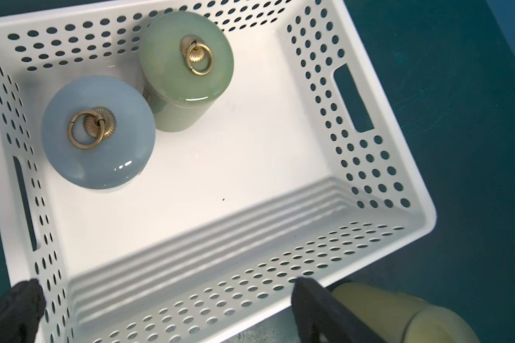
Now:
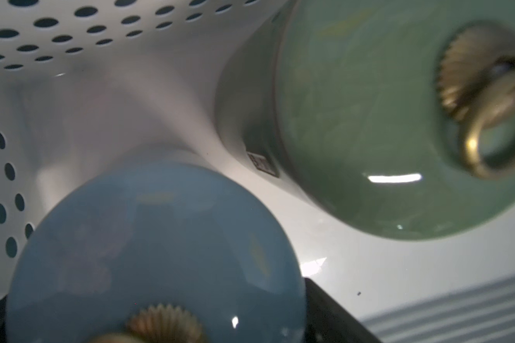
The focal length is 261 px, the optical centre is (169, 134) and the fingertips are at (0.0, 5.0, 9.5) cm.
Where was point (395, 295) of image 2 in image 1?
[241, 200]
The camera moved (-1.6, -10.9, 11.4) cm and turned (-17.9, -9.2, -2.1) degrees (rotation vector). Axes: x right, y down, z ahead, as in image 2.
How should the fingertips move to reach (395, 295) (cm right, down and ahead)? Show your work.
Match in image 1: (241, 200)
Lens distortion: small
Corrected for the turn = (241, 200) rotated by (17.9, 9.2, 2.1) degrees = (285, 122)
Disparity in y = 122 - 295 = -173 px
Pixels from centre = 122 - 134 = -12 px
Depth = (focal length * move down - pixels from centre * move ahead) / disparity = (261 * (-10.9) - (-12) * 11.4) / (-173) = (-2844.9 - (-136.8)) / (-173) = -2708.1 / (-173) = 15.7 cm
Right of the camera: about 13.7 cm
Down from the camera: about 9.1 cm
Offset = (right, down, depth) - fingertips = (13.7, 9.1, 15.7) - (0.0, 5.0, 9.5) = (13.7, 4.1, 6.2) cm
If I closed now, would that point be between the fingertips? no
